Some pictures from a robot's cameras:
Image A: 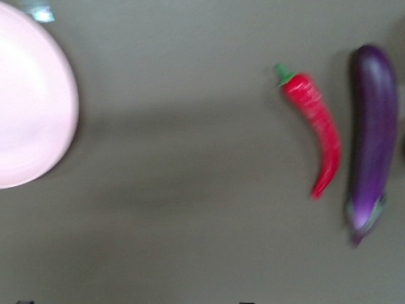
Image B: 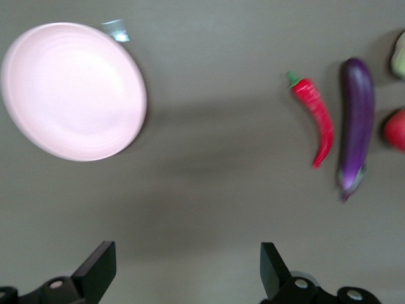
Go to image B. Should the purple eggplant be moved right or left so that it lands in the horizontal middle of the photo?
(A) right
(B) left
B

